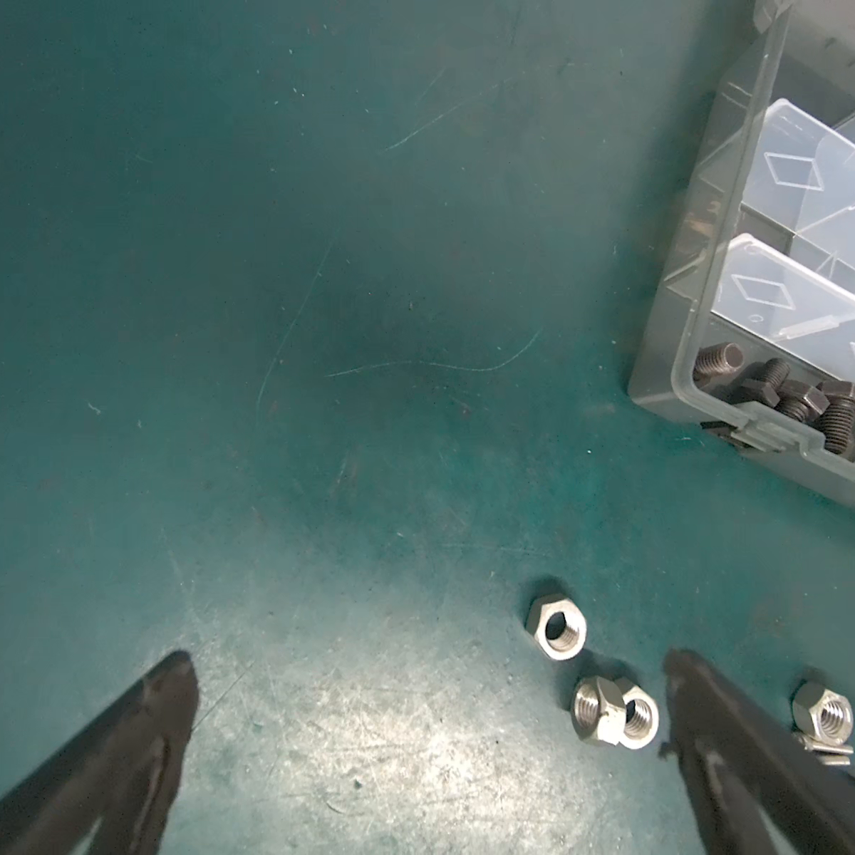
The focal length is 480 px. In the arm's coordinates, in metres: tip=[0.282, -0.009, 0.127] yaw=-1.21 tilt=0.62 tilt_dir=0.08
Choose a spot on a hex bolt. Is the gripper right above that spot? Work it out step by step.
Hex bolt: at (848, 396)
Spot straight below the gripper: (370, 571)
Error right in the picture ≈ 0.241 m
Error up in the picture ≈ 0.076 m
Picture right, in the arm's axes = (cos(yaw), sin(yaw)) = (cos(-1.21), sin(-1.21)) = (0.353, -0.936)
Picture up, in the arm's axes = (-sin(yaw), cos(yaw)) = (0.936, 0.353)
Move = error right × picture right + error up × picture up = 0.241 × (0.353, -0.936) + 0.076 × (0.936, 0.353) = (0.156, -0.199) m
New position = tip + move = (0.282, -0.009) + (0.156, -0.199) = (0.438, -0.208) m
Length of the move = √(0.156² + (-0.199)²) = 0.253 m
Lined up (within 0.02 m)? 0.253 ≥ 0.02, so no
